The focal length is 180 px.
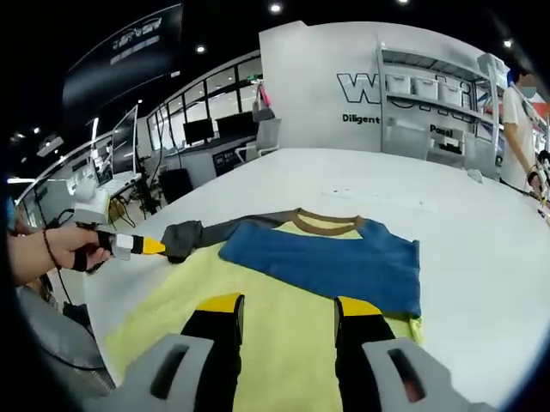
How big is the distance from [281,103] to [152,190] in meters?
3.019

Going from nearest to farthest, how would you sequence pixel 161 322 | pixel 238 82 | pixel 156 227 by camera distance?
pixel 161 322 < pixel 156 227 < pixel 238 82

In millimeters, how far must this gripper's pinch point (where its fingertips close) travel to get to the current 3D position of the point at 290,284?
97

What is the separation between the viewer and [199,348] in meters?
0.051

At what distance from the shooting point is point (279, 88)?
2.254 meters

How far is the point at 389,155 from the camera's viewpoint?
0.799 meters

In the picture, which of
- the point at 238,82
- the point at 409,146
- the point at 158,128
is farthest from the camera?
the point at 158,128

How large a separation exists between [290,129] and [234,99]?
1.832m

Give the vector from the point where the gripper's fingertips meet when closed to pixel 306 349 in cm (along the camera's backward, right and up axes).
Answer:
(-1.5, 0.9, -7.8)

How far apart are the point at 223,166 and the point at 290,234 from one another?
6.837 feet

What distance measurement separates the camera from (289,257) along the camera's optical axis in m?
0.254

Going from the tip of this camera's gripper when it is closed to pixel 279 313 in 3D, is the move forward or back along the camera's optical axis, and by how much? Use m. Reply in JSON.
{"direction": "forward", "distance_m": 0.056}

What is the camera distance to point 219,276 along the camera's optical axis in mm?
238

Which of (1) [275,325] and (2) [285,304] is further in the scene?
(2) [285,304]

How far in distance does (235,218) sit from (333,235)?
0.677ft

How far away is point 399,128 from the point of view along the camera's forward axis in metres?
1.434

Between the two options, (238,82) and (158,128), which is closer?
(238,82)

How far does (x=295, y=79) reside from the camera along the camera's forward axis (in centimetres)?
211.6

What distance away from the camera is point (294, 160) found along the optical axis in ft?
2.591

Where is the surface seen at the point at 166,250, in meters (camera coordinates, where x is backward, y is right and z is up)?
(-0.268, -0.211, -0.062)

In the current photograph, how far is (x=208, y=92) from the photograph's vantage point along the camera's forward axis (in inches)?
132.87

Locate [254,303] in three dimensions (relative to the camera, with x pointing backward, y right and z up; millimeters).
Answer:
(-198, -37, -106)

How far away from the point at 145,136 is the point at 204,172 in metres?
5.168

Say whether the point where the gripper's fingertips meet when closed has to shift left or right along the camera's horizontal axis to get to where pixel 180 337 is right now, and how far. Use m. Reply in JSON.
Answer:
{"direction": "left", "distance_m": 0.056}

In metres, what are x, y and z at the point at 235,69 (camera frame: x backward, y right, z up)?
(-2.827, -1.059, 3.117)

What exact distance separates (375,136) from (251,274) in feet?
8.501

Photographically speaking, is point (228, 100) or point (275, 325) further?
point (228, 100)
